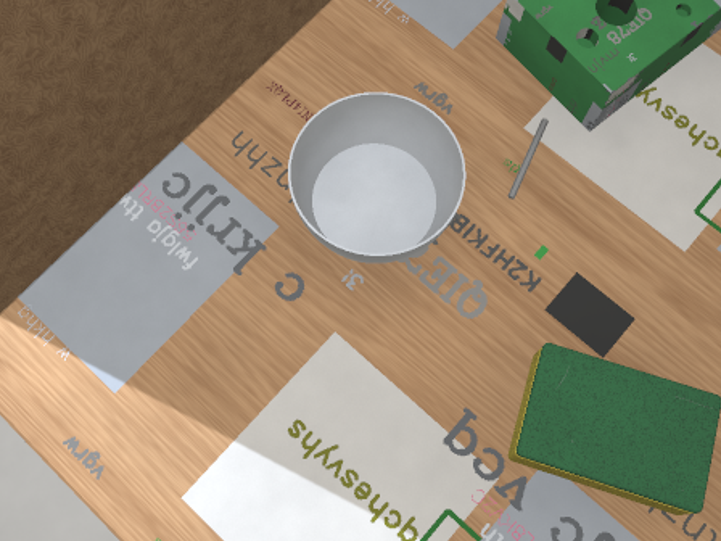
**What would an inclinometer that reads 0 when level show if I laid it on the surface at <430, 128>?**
81°

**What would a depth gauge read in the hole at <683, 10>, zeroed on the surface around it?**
0.6 cm

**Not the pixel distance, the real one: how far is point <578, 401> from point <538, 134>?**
18.6 cm

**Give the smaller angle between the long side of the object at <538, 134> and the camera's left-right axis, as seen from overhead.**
65°

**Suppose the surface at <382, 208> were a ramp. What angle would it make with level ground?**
0°

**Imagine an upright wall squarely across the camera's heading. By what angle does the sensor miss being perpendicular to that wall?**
17°

